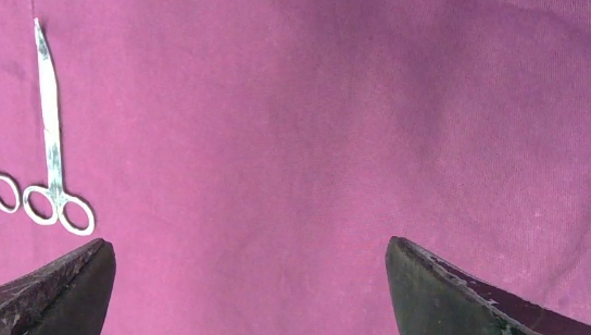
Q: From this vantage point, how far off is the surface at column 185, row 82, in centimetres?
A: 24.0 centimetres
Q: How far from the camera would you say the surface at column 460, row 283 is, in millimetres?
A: 106 millimetres
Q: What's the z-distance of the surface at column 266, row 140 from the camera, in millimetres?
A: 243 millimetres
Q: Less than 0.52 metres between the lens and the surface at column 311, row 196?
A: Yes
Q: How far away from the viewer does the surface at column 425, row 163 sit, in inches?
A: 9.0 inches
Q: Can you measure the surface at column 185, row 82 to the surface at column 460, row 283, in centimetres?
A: 17.7 centimetres
